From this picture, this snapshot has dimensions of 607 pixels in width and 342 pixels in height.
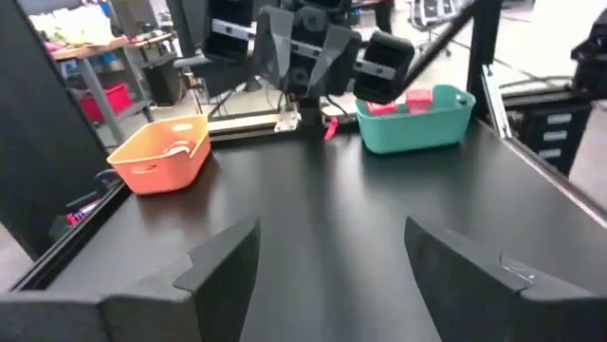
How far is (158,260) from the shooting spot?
42.0cm

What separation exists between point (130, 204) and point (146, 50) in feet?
13.406

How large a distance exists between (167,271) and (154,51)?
15.438 ft

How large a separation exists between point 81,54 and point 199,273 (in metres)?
2.982

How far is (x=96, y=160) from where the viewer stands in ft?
5.423

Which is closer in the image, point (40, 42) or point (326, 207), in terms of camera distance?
point (326, 207)

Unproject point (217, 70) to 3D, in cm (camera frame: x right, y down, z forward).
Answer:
(-30.3, -35.2, 104.9)

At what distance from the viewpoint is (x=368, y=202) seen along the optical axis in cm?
46.1

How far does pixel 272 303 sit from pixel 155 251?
210 millimetres

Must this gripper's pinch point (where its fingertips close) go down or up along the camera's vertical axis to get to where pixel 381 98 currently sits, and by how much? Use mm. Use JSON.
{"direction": "up", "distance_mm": 93}

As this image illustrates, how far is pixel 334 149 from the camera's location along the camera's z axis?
62.3 cm

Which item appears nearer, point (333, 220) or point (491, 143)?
point (333, 220)

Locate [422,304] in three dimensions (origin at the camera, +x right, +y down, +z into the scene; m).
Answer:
(0.117, 0.131, 0.306)

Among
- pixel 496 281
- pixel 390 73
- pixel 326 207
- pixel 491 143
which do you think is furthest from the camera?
pixel 491 143

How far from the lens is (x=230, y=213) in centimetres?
49.1

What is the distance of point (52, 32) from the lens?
2286 mm

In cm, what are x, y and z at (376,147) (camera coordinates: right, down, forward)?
(13.0, -4.8, 56.9)

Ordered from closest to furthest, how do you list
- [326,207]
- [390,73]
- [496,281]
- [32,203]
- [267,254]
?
1. [496,281]
2. [390,73]
3. [267,254]
4. [326,207]
5. [32,203]

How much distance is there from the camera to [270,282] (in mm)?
360

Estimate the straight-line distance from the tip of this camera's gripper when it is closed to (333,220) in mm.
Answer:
333

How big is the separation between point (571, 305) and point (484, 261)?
0.023 meters

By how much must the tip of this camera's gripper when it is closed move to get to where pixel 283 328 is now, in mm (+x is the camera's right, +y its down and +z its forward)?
(-33, 136, 198)

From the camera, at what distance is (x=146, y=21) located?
14.261 feet

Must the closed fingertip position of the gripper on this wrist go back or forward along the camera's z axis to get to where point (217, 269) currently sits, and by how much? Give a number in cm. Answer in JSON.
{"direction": "back", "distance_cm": 4.2}

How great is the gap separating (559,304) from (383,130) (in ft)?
1.675

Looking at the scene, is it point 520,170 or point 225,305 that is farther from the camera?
point 520,170

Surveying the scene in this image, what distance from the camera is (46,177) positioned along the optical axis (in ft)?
4.732
